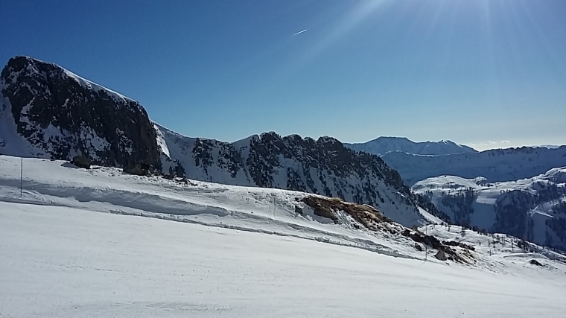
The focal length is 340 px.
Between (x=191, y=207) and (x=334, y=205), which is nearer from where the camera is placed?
(x=191, y=207)

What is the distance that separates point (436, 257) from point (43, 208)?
27809 mm

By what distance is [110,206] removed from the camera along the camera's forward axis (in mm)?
23047

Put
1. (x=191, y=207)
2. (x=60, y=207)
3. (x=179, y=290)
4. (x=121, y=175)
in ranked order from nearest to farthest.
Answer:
(x=179, y=290), (x=60, y=207), (x=191, y=207), (x=121, y=175)

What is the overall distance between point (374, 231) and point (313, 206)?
19.6ft

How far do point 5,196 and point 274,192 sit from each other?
20611 mm

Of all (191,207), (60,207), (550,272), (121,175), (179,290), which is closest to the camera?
(179,290)

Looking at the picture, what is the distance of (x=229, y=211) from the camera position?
26016 millimetres

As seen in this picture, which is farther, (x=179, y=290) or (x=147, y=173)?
(x=147, y=173)

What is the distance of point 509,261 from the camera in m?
39.8

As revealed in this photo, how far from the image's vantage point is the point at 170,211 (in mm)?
24188

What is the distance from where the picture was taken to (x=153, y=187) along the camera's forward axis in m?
29.1

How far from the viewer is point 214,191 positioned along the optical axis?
30.8 m

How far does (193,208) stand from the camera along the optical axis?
25328 millimetres

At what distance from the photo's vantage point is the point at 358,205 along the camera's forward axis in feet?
121

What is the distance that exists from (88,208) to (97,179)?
7.11m

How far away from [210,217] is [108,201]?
7154 millimetres

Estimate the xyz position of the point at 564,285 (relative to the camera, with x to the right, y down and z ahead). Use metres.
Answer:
(27.96, 12.59, 33.97)

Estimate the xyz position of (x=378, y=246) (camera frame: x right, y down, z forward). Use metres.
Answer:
(7.36, 6.70, 26.27)

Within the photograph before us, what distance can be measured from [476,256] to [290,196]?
1965 cm

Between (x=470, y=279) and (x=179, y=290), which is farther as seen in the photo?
(x=470, y=279)

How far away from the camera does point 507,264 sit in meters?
36.5

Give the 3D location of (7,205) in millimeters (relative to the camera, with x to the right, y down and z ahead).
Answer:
(-14741, 2467, 18250)
